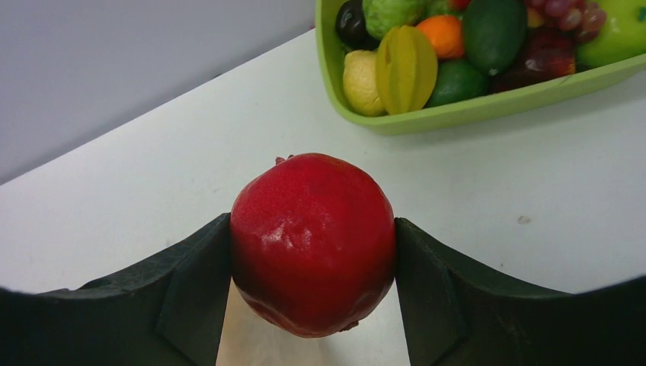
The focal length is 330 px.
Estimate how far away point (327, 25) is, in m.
0.428
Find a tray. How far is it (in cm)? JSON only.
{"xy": [472, 110], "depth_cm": 33.0}
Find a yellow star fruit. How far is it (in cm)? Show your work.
Location: (405, 69)
Edge pixels: (406, 25), (406, 112)
Apparent span = 112 - 25 = 87 px
Physical span ≈ 8.9 cm
Depth = focal length × physical span / apparent span = 330 × 8.9 / 87 = 33.8 cm
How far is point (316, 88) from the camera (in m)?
0.484
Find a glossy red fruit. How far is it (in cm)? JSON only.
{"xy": [312, 244], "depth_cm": 11.0}
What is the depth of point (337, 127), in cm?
44.9
